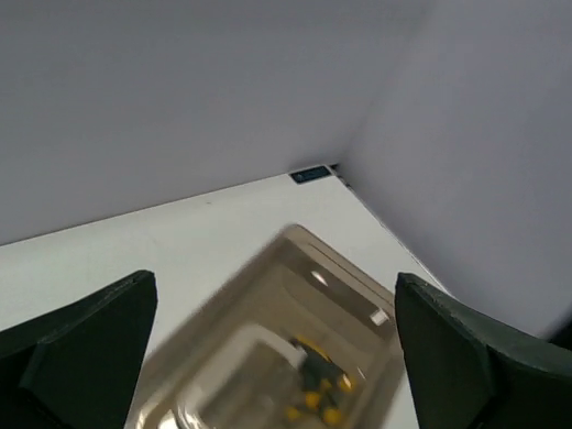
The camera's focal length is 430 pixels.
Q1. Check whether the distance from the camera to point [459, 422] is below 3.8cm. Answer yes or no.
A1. No

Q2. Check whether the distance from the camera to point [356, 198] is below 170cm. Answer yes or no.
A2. Yes

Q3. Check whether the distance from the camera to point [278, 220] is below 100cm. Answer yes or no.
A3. Yes

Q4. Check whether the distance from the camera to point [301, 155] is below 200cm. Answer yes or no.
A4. Yes

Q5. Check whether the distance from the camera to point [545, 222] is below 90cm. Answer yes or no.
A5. Yes

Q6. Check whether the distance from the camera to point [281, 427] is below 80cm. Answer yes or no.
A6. Yes

